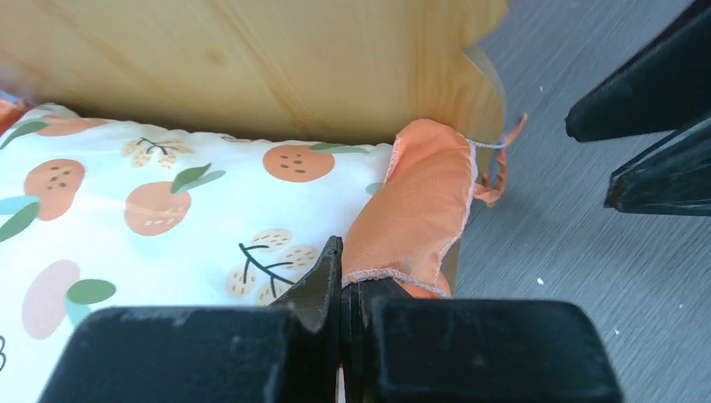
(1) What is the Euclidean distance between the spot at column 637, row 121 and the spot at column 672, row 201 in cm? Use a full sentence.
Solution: Measured point to point, the spot at column 637, row 121 and the spot at column 672, row 201 are 5 centimetres apart.
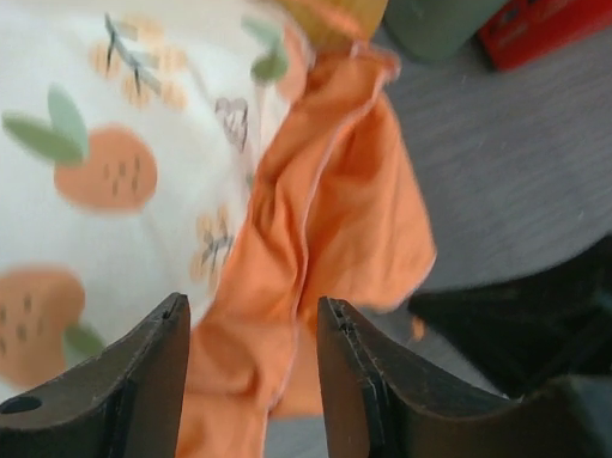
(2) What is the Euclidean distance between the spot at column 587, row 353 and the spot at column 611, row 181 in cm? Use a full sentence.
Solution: Measured point to point, the spot at column 587, row 353 and the spot at column 611, row 181 are 29 centimetres apart.
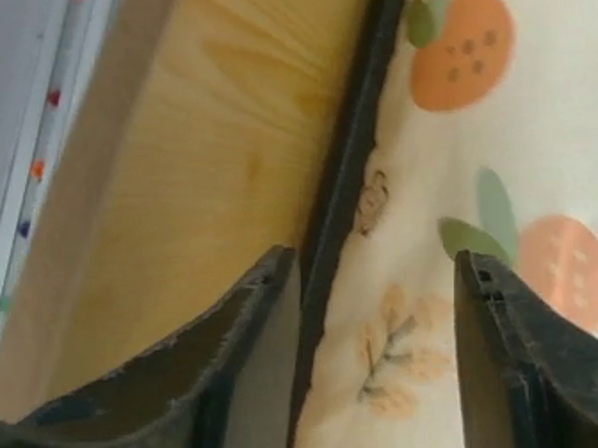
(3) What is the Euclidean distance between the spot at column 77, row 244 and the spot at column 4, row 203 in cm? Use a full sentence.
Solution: Measured point to point, the spot at column 77, row 244 and the spot at column 4, row 203 are 34 centimetres apart.
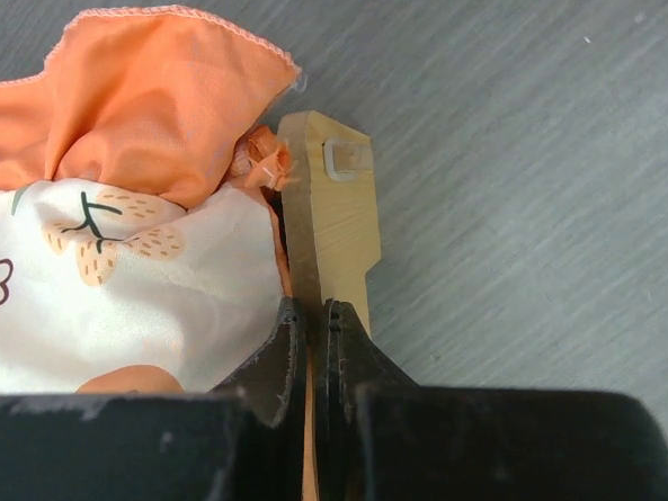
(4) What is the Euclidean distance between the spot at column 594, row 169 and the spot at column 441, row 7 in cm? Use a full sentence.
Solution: Measured point to point, the spot at column 594, row 169 and the spot at column 441, row 7 are 10 centimetres apart.
